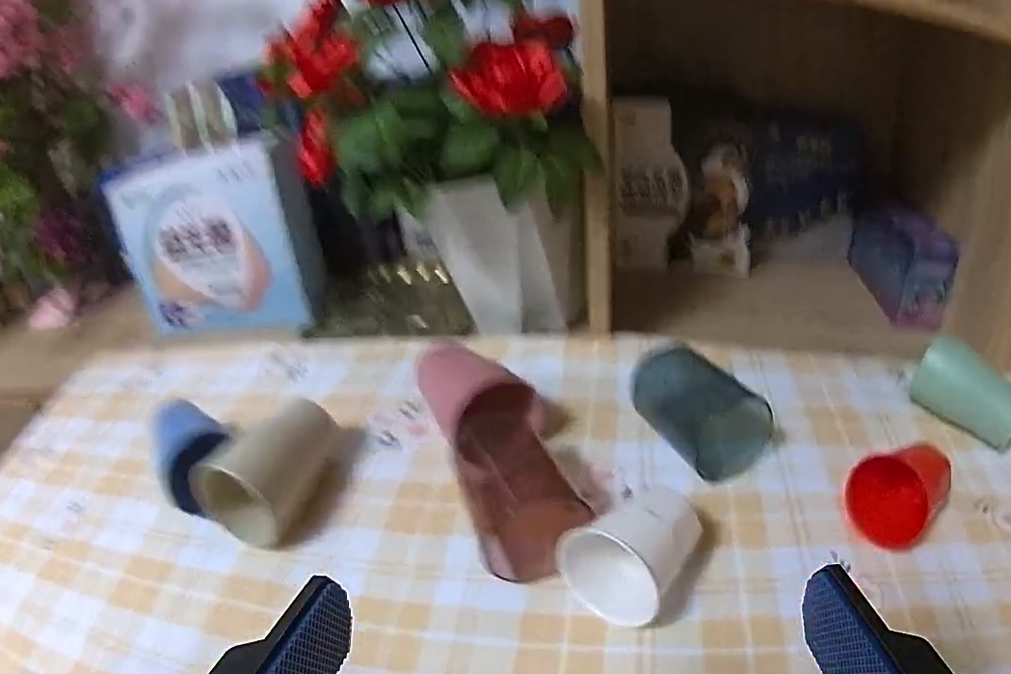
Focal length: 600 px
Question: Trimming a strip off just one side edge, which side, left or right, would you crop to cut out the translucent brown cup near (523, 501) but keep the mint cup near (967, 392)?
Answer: Left

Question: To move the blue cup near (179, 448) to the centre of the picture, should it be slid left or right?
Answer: Right

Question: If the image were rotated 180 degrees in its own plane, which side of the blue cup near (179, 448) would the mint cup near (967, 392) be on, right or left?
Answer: Left

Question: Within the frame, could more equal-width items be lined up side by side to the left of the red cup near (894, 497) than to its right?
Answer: Yes

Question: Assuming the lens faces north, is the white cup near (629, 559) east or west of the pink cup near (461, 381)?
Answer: East

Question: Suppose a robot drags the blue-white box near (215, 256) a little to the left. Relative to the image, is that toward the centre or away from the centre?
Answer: Away from the centre

